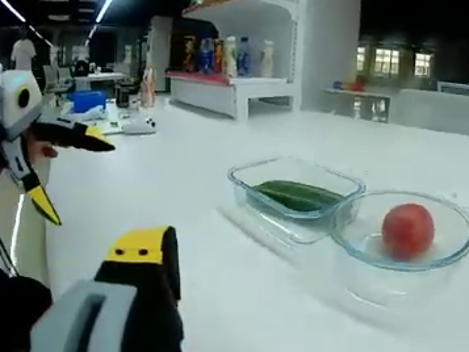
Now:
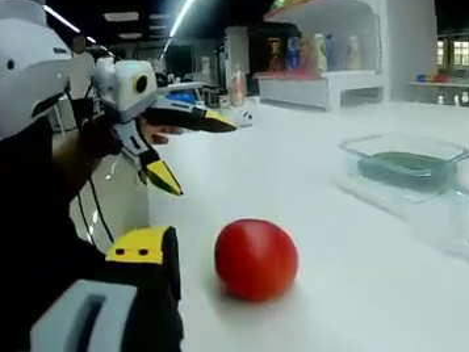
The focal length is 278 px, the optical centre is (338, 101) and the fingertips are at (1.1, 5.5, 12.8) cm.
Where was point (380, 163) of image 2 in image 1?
[265, 200]
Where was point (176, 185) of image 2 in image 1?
[55, 215]
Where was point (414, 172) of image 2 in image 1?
[299, 215]
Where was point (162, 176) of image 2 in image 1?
[41, 205]
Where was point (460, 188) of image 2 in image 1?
[344, 243]
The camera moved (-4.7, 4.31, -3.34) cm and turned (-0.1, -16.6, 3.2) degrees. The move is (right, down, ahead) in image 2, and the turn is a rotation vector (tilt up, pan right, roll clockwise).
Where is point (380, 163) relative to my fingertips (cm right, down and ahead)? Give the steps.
Match in image 1: (265, 200)
Lens distortion: too large to triangulate
Depth by eye: about 38.1 cm
Right of the camera: about 5.8 cm
Down from the camera: about 8.8 cm
From the fingertips = (right, down, depth) - fingertips = (5.8, 8.8, 38.1) - (1.1, 5.5, 12.8) = (4.7, 3.3, 25.3) cm
Would closing now pinch that exact spot? no
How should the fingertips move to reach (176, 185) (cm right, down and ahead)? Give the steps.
Match in image 1: (55, 215)
Lens distortion: too large to triangulate
Depth by eye: about 25.9 cm
Right of the camera: about -17.9 cm
Down from the camera: about 9.4 cm
From the fingertips = (right, down, depth) - fingertips = (-17.9, 9.4, 25.9) - (1.1, 5.5, 12.8) = (-19.0, 3.9, 13.1) cm
Would closing now pinch that exact spot? no
